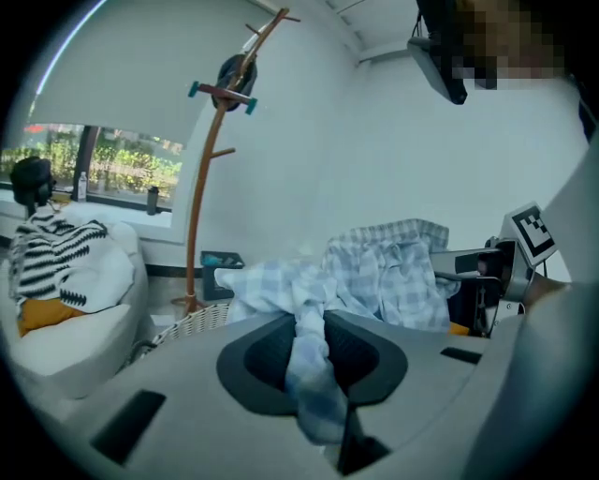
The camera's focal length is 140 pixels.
depth to the wooden coat stand at <205, 164>: 39 cm
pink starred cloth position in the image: pink starred cloth not found
depth to the spot at pixel <341, 133>: 106 cm
